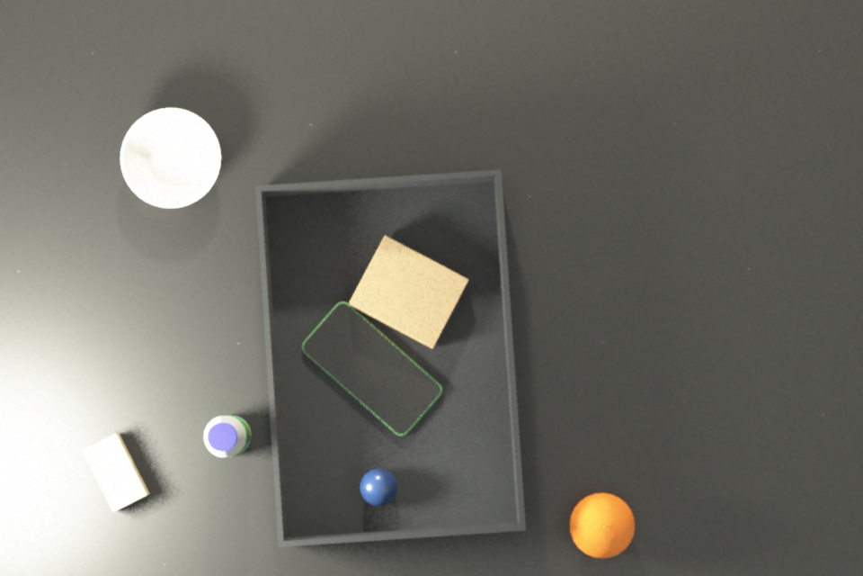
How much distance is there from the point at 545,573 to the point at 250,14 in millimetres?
684

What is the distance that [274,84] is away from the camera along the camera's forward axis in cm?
278.7

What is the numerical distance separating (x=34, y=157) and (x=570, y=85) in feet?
1.92

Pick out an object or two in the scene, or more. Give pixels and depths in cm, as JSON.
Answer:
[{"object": "ball", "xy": [378, 487], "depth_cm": 272.5}, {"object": "box", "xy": [408, 292], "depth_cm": 274.3}]

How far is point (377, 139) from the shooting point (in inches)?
109.63

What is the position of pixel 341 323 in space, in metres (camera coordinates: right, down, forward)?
(-0.097, 0.038, 2.764)

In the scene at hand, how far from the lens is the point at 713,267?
277.9cm

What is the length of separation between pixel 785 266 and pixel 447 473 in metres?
0.43

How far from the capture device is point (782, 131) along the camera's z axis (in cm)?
278.6

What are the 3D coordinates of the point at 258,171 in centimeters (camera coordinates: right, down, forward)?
(-18.8, -12.6, 278.2)

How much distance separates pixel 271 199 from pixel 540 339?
329 mm

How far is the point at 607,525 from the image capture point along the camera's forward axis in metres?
2.70

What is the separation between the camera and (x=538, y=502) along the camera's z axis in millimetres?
2767

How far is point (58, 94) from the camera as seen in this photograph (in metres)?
2.79

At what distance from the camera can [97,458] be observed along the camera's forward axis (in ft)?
8.98
